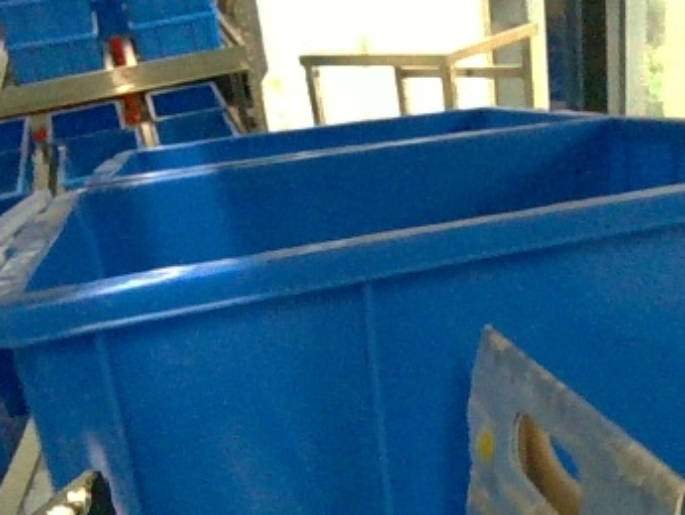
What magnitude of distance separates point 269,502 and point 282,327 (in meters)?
0.076

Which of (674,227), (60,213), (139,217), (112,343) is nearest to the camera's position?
(112,343)

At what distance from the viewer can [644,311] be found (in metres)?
0.349

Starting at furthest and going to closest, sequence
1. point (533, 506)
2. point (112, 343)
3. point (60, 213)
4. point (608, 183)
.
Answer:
point (608, 183)
point (60, 213)
point (112, 343)
point (533, 506)

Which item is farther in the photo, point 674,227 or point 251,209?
point 251,209

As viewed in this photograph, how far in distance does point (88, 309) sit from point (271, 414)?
0.081 meters

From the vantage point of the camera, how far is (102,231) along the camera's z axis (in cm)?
59.1

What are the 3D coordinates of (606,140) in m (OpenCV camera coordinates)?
(0.237, -0.105, 0.715)

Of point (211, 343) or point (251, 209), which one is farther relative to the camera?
point (251, 209)

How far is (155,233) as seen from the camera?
0.613 metres

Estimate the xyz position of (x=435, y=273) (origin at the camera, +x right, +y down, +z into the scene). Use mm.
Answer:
(37, 6, 314)

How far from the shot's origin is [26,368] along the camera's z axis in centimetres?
29.3

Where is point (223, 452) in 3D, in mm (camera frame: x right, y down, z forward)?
(-46, 77, 313)

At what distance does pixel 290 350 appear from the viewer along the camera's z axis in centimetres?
30.8

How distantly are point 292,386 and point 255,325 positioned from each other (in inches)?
1.19

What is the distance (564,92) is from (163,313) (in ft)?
2.164

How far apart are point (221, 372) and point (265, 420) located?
0.089 feet

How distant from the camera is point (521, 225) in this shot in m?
0.316

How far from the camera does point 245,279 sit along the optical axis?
29.3cm

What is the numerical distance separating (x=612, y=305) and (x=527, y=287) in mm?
45

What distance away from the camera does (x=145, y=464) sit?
0.308m

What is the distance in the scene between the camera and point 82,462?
11.98 inches

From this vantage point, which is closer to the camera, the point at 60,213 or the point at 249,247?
the point at 60,213
